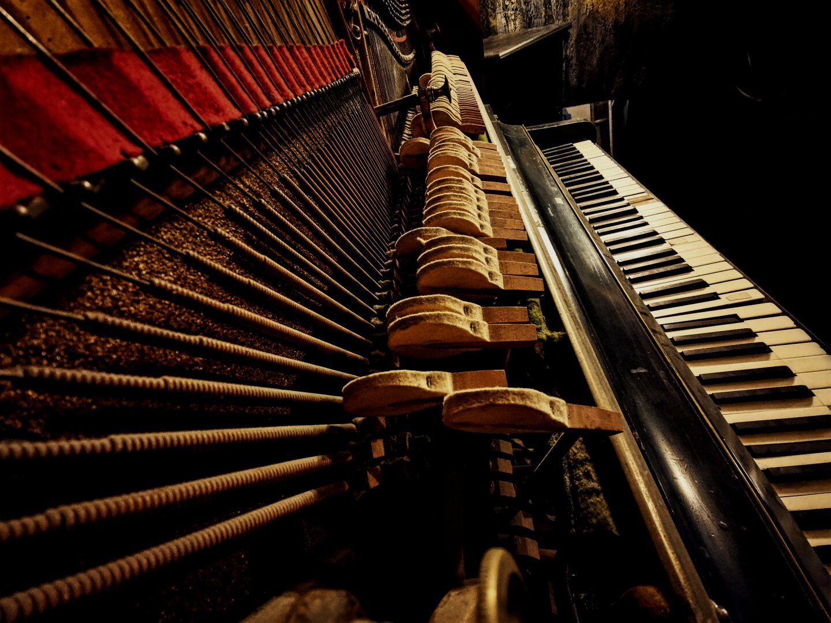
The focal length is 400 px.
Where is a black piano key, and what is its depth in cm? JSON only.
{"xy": [762, 394], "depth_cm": 36.9}
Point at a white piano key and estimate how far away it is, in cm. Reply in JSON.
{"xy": [766, 356], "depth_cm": 39.7}
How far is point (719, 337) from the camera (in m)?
0.42
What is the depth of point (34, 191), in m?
0.16
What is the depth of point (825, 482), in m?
0.32
